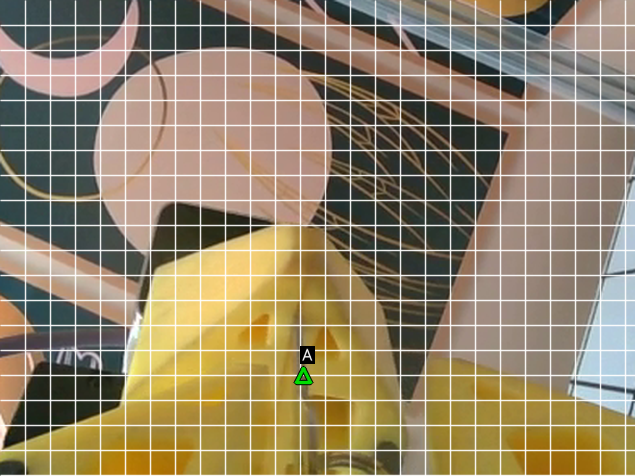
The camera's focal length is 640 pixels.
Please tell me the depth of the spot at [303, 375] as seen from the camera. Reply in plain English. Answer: Estimated at 10.5 centimetres.
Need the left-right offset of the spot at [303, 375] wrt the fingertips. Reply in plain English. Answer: Should be 0.7 centimetres to the left.
